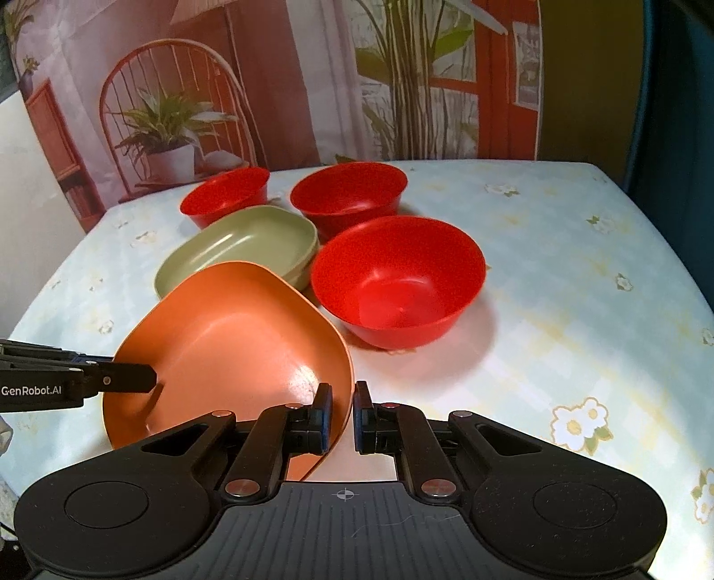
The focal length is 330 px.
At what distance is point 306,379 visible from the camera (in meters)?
0.172

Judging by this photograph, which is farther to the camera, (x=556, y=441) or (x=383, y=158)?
(x=383, y=158)

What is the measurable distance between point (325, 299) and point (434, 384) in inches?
3.59

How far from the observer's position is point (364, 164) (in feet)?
1.156

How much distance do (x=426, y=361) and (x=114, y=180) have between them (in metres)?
0.891

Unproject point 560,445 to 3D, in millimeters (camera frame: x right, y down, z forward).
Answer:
(131, 80, 159)

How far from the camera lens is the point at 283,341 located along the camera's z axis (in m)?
0.186

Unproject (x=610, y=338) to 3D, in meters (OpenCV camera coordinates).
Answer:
(0.209, 0.020, 0.199)

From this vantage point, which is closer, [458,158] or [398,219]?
[398,219]

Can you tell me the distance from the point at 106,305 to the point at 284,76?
456mm

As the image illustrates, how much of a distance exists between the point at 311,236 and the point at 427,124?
0.357 metres

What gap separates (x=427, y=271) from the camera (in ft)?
0.861

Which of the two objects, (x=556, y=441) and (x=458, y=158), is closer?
(x=556, y=441)

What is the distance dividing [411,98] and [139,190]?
672 millimetres

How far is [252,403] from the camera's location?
0.556ft

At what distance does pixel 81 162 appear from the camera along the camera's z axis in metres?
0.633

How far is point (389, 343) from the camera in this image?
206 mm

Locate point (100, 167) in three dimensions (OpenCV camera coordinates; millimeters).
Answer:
(-641, -382, 648)

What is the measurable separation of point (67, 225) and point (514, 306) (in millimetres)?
1327

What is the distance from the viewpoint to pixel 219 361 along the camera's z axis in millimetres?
187

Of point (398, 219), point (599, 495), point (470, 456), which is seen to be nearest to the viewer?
point (599, 495)

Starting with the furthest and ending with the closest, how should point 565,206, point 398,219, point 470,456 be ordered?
point 565,206 → point 398,219 → point 470,456

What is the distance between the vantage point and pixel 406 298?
261 millimetres
